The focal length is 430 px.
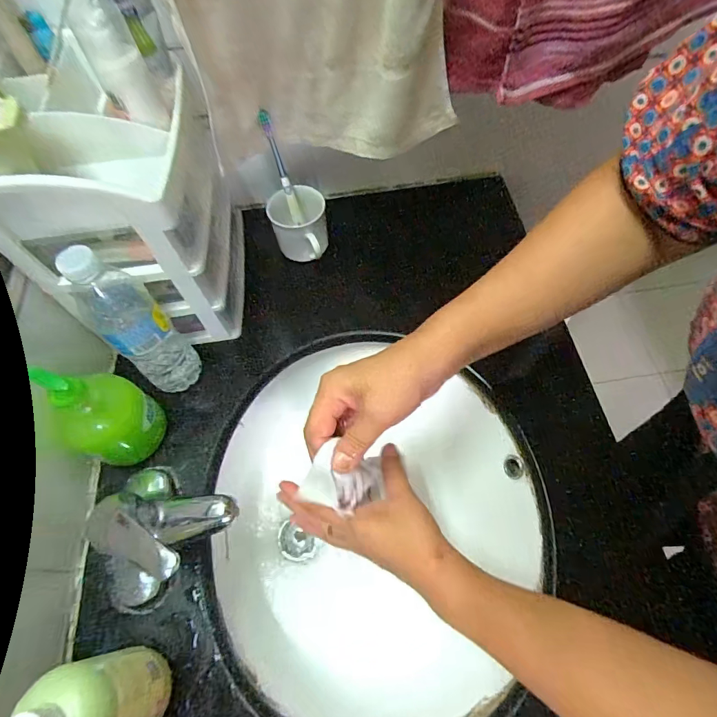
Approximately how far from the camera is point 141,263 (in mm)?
452

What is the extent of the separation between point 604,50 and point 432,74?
0.15 metres

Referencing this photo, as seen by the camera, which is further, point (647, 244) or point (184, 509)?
point (184, 509)

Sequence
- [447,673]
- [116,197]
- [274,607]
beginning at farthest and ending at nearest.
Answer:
[274,607] > [447,673] > [116,197]

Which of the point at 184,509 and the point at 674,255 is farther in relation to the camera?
the point at 184,509

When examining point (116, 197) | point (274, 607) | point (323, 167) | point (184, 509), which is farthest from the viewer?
point (323, 167)

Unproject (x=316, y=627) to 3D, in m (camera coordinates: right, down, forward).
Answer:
(-0.051, 0.330, 0.528)

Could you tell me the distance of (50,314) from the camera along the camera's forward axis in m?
0.53

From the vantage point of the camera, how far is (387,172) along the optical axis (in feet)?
2.22

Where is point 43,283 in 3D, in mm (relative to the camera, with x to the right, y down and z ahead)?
(-324, -78, 441)

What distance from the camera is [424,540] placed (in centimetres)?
35.0

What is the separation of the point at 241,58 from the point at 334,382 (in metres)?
0.36

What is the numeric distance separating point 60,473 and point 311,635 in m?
0.35

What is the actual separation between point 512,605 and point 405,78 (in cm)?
46.3

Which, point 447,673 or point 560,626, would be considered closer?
point 560,626

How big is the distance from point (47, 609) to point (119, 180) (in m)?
0.45

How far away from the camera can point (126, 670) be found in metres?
0.35

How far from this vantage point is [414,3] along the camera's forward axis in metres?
0.35

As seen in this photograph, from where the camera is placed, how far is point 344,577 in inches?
22.65

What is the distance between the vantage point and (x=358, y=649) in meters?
0.51

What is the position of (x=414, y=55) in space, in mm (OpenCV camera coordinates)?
(51, -277, 393)

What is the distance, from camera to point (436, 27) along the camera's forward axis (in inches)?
14.73

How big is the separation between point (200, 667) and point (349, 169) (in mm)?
651
